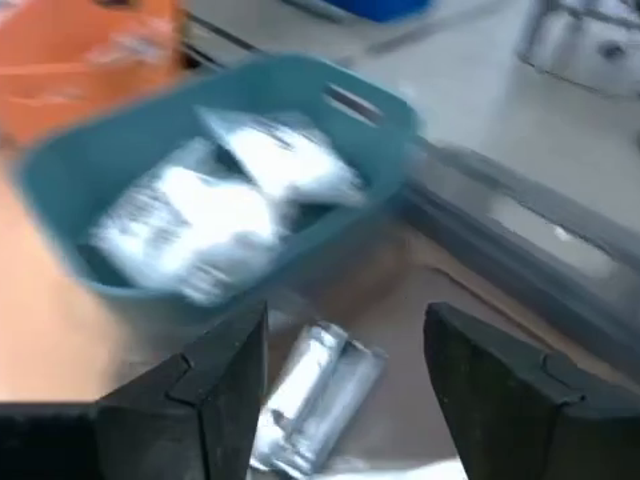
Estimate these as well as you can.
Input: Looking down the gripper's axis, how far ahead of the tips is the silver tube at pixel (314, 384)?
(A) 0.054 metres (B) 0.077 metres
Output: (B) 0.077 metres
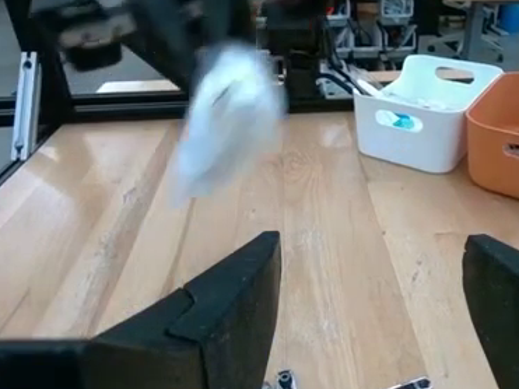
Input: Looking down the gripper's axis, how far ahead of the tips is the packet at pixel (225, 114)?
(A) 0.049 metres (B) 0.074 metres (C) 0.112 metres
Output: (C) 0.112 metres
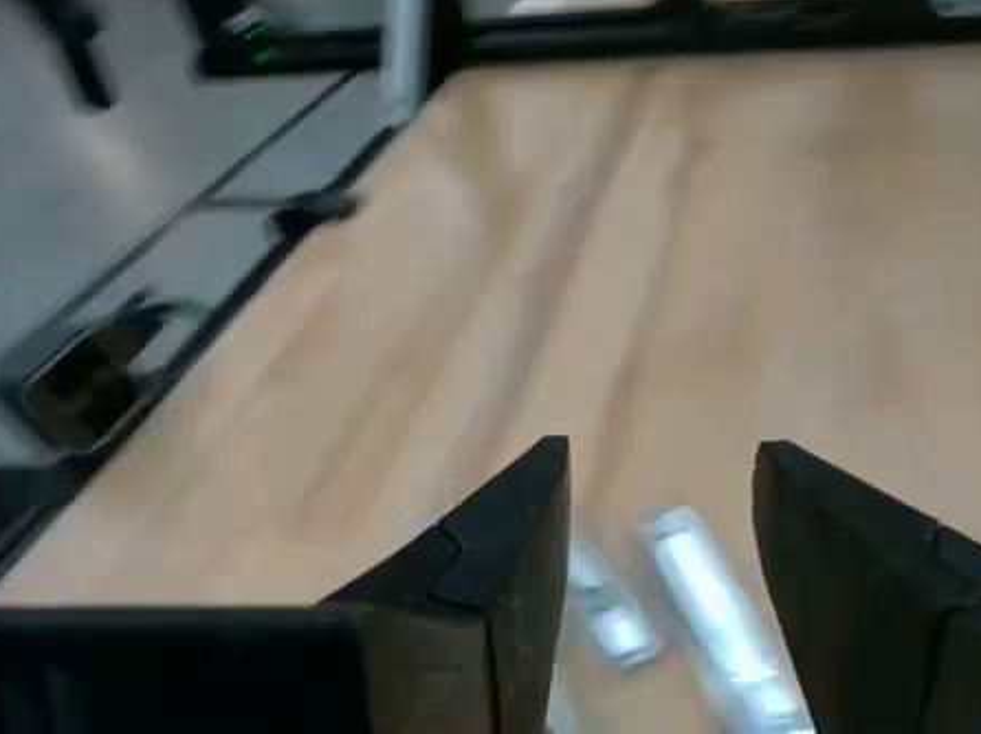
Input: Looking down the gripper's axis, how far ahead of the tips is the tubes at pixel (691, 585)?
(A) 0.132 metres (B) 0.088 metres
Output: (B) 0.088 metres
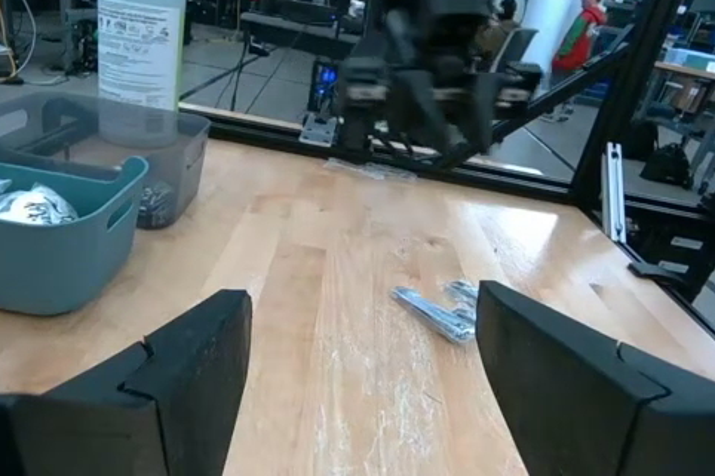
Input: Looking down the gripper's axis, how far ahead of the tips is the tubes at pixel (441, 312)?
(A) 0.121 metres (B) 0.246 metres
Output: (B) 0.246 metres
